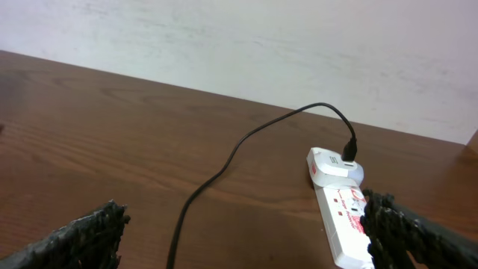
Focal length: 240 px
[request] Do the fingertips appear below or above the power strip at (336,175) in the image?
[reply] below
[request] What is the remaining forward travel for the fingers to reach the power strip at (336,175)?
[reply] 8.0 inches
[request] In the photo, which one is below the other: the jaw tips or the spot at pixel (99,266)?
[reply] the spot at pixel (99,266)
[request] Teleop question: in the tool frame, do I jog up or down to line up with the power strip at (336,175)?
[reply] down
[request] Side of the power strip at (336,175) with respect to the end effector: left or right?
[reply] right
